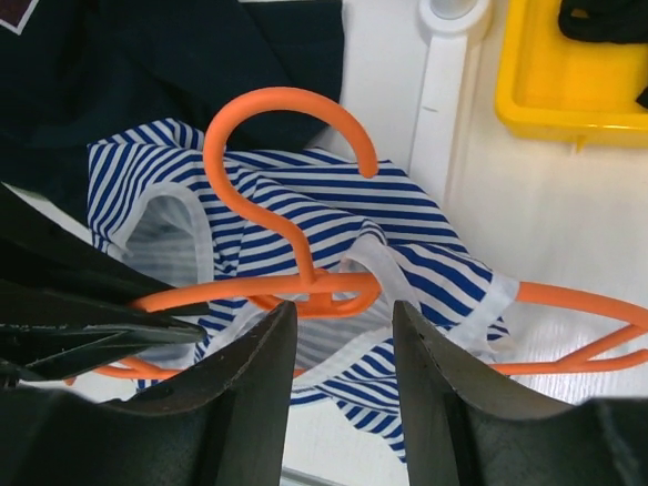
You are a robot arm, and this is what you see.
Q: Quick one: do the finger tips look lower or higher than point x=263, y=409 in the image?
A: higher
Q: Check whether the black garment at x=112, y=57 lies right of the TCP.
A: no
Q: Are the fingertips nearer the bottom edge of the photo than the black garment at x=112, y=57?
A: yes
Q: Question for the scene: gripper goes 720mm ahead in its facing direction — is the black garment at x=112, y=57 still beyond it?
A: no
